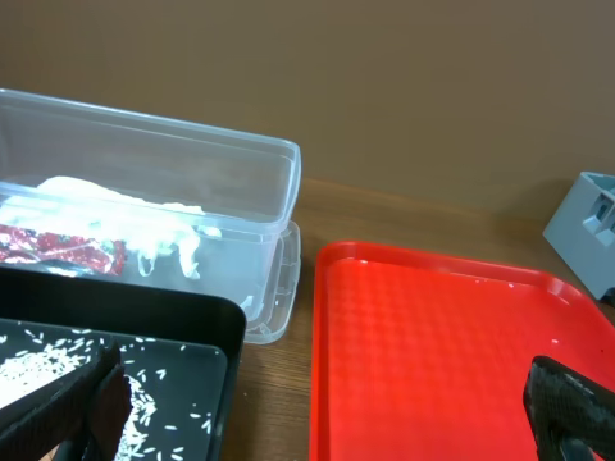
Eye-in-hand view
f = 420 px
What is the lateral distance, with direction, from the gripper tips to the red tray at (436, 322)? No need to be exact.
right 0.10 m
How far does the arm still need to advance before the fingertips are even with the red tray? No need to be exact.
0.24 m
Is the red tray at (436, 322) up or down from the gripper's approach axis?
down
